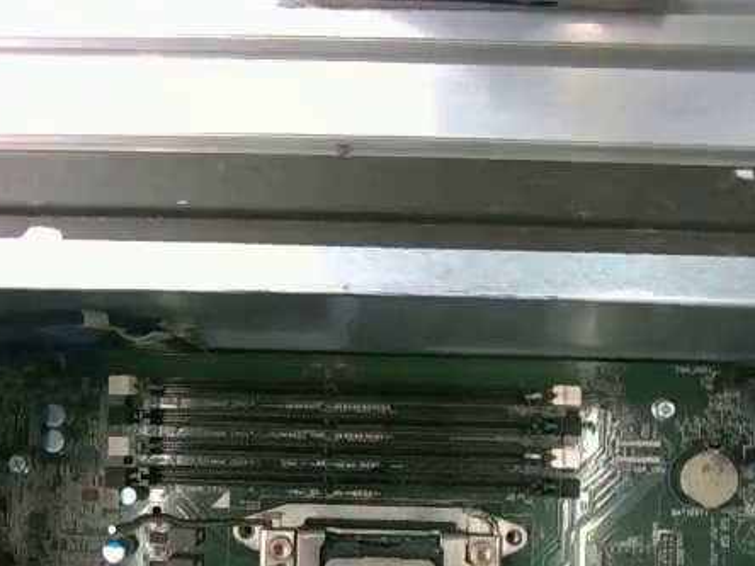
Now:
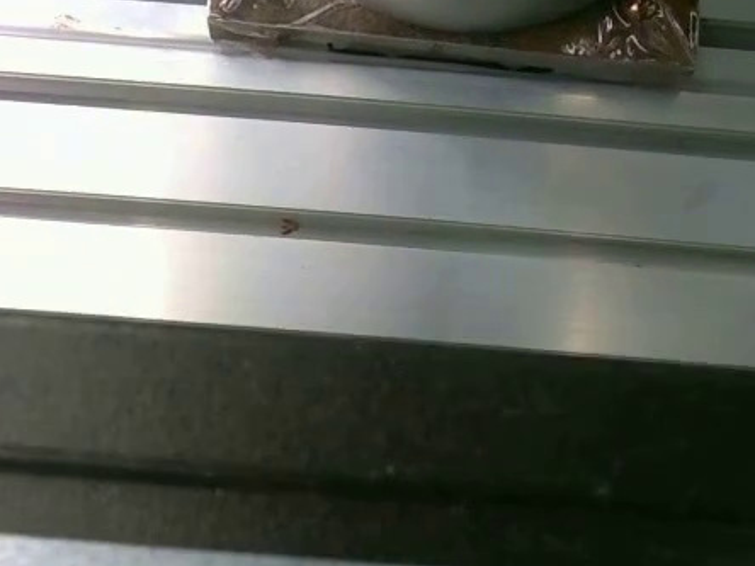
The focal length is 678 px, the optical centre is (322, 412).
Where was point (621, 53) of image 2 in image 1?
out of view
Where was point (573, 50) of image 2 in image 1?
out of view
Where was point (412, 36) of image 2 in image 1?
out of view
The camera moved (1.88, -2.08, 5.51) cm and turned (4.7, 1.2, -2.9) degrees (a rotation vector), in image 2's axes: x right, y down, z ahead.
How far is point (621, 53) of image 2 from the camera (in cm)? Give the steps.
In image 1: out of view, so can't triangulate
Estimated depth ≈ 21.7 cm
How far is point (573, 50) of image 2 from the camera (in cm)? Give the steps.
In image 1: out of view, so can't triangulate
Estimated depth ≈ 21.6 cm
